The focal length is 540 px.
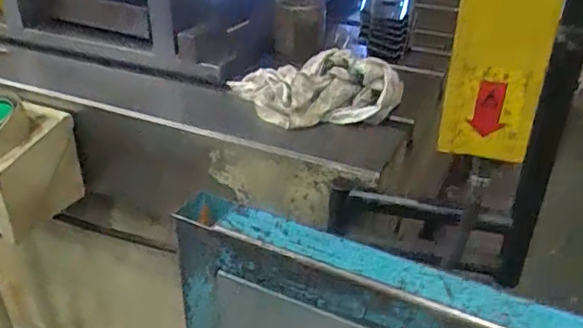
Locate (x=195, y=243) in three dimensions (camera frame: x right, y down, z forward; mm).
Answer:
(-73, 60, 409)

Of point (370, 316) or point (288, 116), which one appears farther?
point (288, 116)

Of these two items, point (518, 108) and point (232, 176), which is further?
point (232, 176)

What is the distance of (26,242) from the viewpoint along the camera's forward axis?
3.093 feet

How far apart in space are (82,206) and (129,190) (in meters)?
0.117

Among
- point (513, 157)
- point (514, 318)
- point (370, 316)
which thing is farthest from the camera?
point (513, 157)

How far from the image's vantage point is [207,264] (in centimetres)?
41.6

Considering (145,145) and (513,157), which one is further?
(145,145)

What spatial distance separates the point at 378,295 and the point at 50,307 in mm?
865

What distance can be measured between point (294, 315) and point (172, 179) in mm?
338

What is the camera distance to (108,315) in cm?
98.1

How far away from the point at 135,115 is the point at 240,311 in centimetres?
33.8

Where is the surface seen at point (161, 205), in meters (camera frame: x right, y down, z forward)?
(-0.172, 0.055, 0.714)

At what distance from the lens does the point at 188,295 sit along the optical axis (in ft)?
1.479

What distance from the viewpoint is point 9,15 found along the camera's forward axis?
846 millimetres

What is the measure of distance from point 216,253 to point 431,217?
9.59 inches

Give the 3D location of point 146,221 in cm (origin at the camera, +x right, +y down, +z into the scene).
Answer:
(-20.3, 8.1, 75.5)

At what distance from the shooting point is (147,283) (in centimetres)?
89.4

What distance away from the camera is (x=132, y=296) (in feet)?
3.041

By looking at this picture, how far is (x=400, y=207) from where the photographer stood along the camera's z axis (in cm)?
54.9

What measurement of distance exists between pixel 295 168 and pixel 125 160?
25.2cm

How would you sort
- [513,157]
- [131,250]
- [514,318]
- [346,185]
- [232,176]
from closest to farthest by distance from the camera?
[514,318] → [513,157] → [346,185] → [232,176] → [131,250]

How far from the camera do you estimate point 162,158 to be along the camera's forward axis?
26.92 inches
